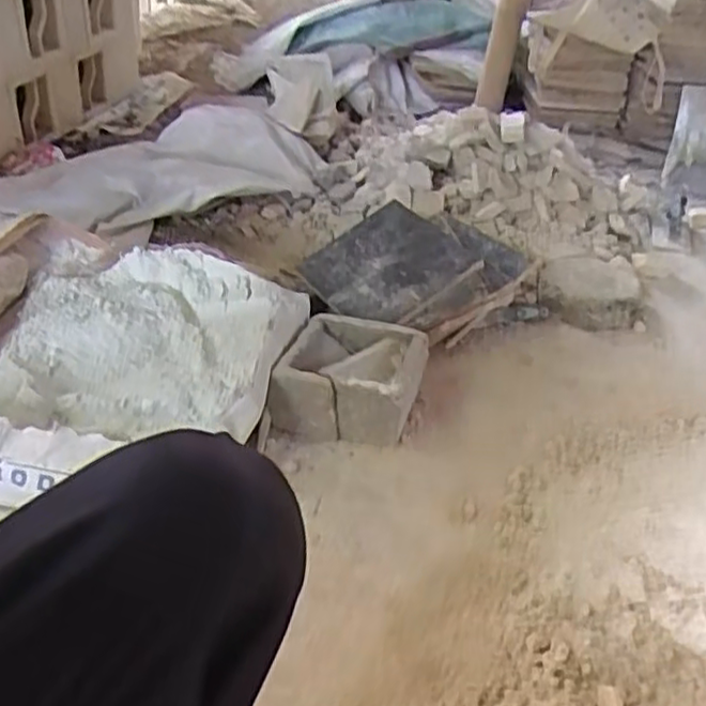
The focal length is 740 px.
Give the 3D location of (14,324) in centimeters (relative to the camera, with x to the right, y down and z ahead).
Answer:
(-49.8, -4.2, 109.5)

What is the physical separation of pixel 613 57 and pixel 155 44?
141.2cm

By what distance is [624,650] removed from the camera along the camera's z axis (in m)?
0.805

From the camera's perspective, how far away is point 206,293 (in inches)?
48.30

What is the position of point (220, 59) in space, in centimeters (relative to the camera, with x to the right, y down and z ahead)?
(-40.9, -90.8, 230.0)

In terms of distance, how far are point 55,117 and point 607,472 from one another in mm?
1494

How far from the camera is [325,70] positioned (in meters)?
1.826

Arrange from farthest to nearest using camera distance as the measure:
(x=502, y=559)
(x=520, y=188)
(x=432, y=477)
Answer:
(x=520, y=188)
(x=432, y=477)
(x=502, y=559)

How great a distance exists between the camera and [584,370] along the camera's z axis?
1.338 meters

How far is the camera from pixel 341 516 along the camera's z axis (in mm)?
970

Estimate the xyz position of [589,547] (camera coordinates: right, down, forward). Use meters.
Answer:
(0.285, 0.234, 0.895)

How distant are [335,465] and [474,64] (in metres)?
1.427

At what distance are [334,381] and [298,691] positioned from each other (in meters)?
0.410

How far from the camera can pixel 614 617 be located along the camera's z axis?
2.717ft

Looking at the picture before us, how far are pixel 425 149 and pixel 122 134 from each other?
0.765 meters

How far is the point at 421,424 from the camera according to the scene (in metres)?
1.123

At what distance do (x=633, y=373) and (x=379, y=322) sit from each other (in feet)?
1.604

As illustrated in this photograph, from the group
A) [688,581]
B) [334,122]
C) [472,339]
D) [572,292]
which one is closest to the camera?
[688,581]

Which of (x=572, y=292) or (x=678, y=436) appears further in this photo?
(x=572, y=292)

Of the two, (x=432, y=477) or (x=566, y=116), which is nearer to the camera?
(x=432, y=477)

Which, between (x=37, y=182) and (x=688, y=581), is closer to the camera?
(x=688, y=581)

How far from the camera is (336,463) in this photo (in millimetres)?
1035

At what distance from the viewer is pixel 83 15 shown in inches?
70.19
